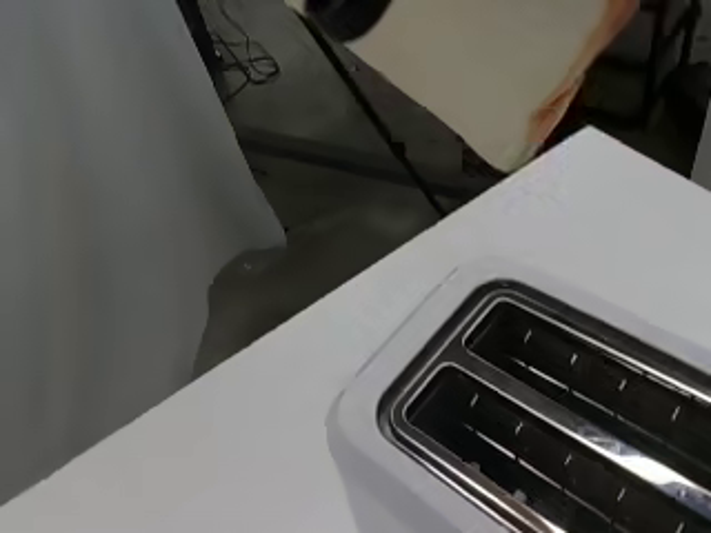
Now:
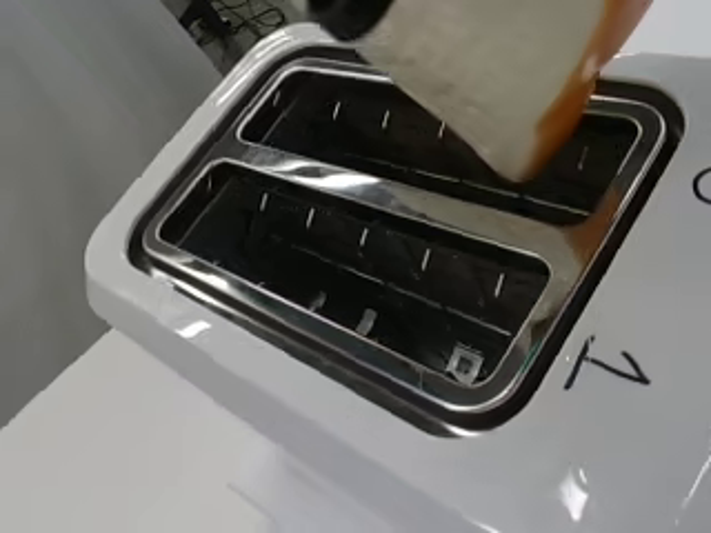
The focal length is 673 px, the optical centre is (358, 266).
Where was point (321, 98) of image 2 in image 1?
[518, 324]
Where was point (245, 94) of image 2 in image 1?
[464, 308]
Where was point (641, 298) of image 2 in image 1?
out of view
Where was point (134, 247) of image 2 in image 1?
[381, 421]
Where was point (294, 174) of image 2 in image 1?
[520, 397]
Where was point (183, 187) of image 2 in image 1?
[419, 377]
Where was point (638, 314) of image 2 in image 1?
out of view
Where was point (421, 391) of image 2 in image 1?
out of view
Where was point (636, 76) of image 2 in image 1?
out of view
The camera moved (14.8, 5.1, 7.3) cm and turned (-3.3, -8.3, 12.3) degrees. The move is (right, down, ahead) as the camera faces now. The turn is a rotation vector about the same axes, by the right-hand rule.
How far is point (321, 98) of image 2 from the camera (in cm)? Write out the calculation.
In image 1: (518, 324)
Lens distortion: small
Without the rotation = (518, 324) rotated by (3.3, 8.3, -12.3) degrees = (629, 239)
Parallax in x = 629 - 321 = 308 px
Pixels from centre = 629 - 358 = 271 px
Depth = (focal length * move right - pixels from centre * move ahead) / parallax = (673 * 14.8 - 271 * 7.3) / 308 = (9960.4 - 1978.3) / 308 = 7982.1 / 308 = 25.9 cm
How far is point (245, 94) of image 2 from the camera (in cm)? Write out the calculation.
In image 1: (464, 308)
Lens distortion: small
Without the rotation = (464, 308) rotated by (3.3, 8.3, -12.3) degrees = (569, 235)
Parallax in x = 569 - 245 = 324 px
Pixels from centre = 569 - 358 = 211 px
Depth = (focal length * move right - pixels from centre * move ahead) / parallax = (673 * 14.8 - 211 * 7.3) / 324 = (9960.4 - 1540.3) / 324 = 8420.1 / 324 = 26.0 cm
